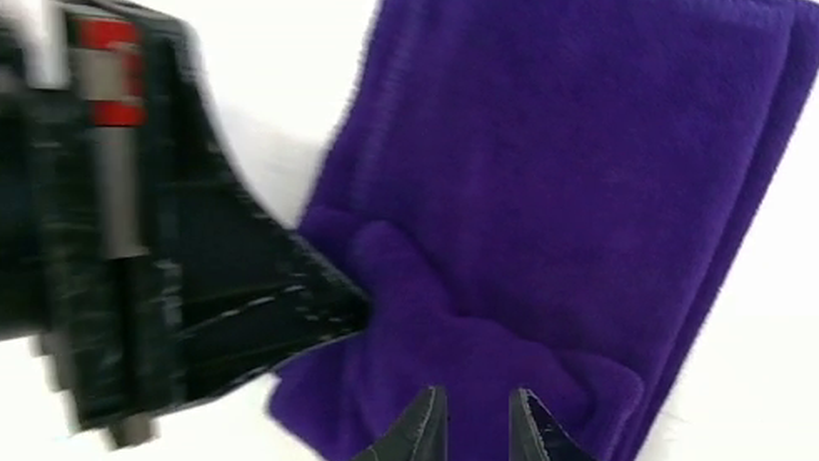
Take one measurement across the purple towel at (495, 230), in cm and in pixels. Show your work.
Actual size ≈ 15.5 cm
Edge pixels: (328, 159), (704, 320)
Size in pixels = √((704 - 328)² + (320 - 159)²) = 409 px
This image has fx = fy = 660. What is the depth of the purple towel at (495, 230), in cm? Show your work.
Distance = focal length · actual size / size in pixels = 660 · 15.5 / 409 = 25.0 cm
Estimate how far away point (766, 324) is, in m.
0.238
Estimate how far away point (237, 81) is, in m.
0.266
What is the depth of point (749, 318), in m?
0.239
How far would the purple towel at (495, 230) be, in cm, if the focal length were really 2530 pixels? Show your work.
Distance = focal length · actual size / size in pixels = 2530 · 15.5 / 409 = 95.9 cm
